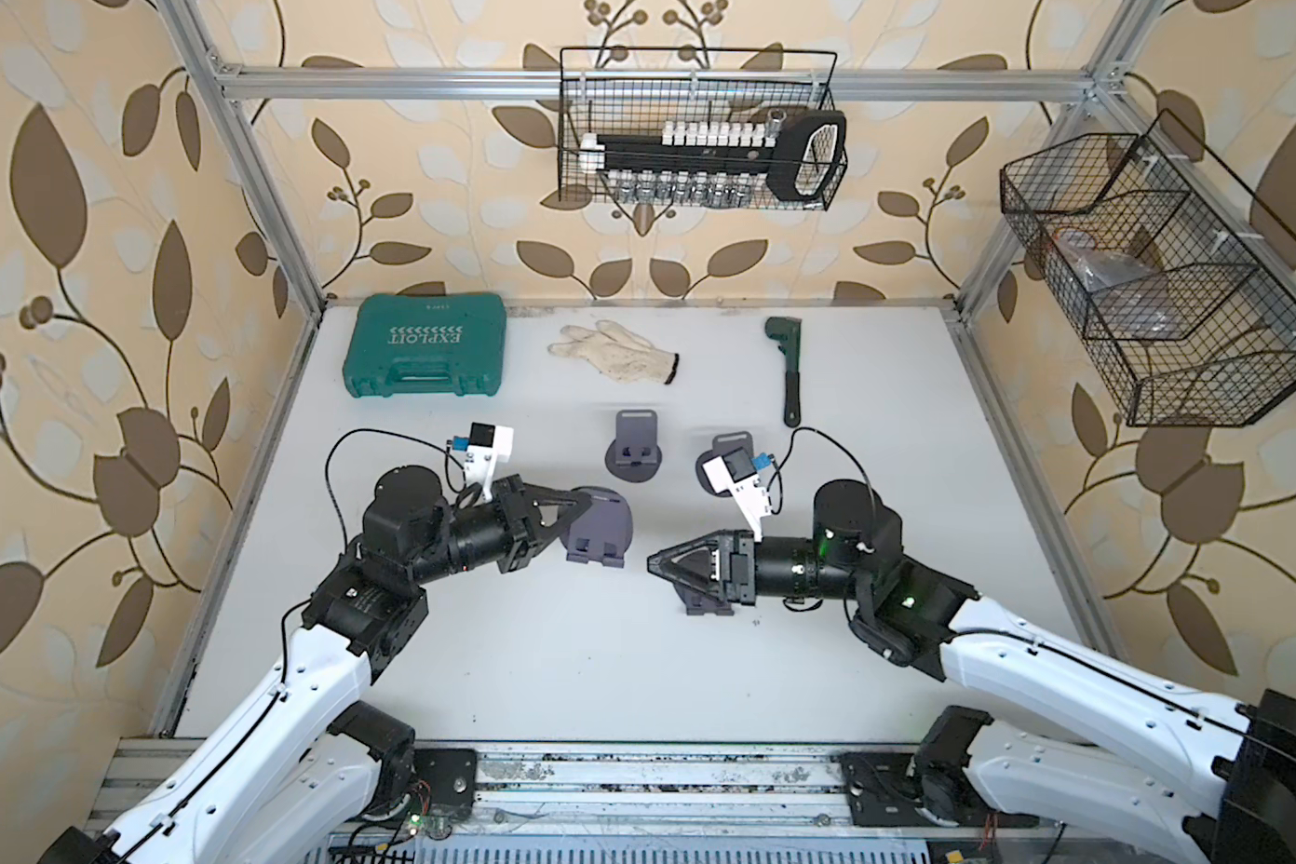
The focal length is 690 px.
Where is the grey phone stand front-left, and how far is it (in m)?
(603, 533), 0.701 m
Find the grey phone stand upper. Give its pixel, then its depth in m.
(738, 444), 0.957 m
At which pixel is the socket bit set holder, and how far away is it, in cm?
(793, 155), 83.8 cm
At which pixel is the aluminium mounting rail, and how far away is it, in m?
(521, 790), 0.769 m
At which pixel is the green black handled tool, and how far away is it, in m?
(789, 330), 1.167 m
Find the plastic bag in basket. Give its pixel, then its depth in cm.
(1124, 286), 70.5 cm
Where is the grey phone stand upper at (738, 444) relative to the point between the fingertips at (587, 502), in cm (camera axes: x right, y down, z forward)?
20.8, -3.5, 23.8
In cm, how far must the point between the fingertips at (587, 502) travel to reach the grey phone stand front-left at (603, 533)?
3.8
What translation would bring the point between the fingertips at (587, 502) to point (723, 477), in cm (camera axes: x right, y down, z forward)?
13.6, -3.3, -4.3
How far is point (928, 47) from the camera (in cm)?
90.9
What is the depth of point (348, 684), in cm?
53.1
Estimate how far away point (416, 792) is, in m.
0.746
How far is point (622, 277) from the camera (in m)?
1.232
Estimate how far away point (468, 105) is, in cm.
97.2
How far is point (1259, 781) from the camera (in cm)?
40.8
